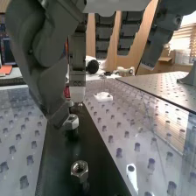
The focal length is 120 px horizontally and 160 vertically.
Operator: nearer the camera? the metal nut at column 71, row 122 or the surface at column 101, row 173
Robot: surface at column 101, row 173
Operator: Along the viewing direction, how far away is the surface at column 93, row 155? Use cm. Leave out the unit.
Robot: 12.1
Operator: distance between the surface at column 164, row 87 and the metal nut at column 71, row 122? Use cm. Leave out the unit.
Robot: 34.1
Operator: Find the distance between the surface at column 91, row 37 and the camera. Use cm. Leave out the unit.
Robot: 255.0
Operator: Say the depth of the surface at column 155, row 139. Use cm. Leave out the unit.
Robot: 15.4
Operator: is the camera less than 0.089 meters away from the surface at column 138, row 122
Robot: No.
